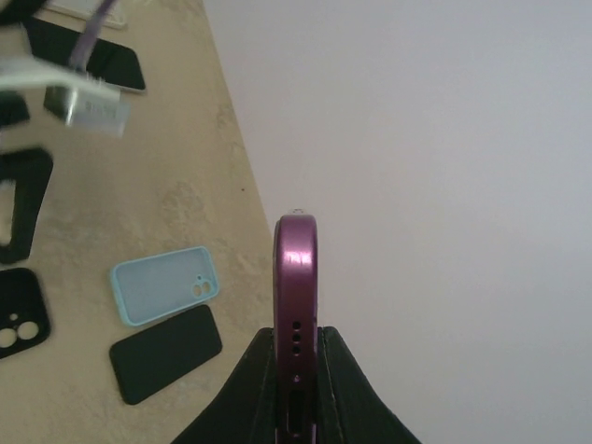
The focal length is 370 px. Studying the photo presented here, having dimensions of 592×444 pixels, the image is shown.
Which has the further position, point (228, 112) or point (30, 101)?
point (228, 112)

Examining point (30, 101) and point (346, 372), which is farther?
point (30, 101)

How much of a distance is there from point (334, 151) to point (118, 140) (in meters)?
0.322

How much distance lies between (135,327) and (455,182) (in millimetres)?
451

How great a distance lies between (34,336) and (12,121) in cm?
24.7

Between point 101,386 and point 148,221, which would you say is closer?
point 101,386

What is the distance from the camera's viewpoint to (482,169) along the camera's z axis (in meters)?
0.481

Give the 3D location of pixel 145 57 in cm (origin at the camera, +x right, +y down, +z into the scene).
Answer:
(-23.4, -25.6, 56.2)

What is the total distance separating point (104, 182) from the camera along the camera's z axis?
0.449m

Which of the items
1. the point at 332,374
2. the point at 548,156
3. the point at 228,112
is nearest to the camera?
the point at 332,374

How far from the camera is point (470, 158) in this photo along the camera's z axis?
488 mm

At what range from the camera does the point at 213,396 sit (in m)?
0.485

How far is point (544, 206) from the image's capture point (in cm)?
44.7

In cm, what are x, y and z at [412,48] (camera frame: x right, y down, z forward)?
(16.5, -24.5, 51.4)

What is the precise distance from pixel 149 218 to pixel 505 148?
47.2cm

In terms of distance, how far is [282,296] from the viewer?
7.4cm

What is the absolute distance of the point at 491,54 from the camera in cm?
46.1

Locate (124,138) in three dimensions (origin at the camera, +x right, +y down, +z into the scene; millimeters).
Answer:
(-232, -113, 492)

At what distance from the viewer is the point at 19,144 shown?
38.4cm

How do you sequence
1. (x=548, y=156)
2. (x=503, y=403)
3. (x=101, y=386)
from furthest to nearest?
(x=503, y=403) > (x=548, y=156) > (x=101, y=386)

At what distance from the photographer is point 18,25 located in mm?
419

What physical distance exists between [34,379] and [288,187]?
0.446m

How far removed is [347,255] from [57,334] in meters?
0.410
